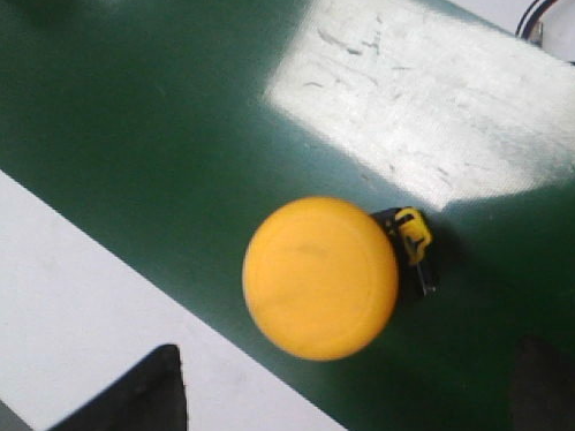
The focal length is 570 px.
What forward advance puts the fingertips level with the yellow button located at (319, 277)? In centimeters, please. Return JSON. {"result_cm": 2.4}
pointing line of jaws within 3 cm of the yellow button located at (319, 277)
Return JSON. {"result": true}
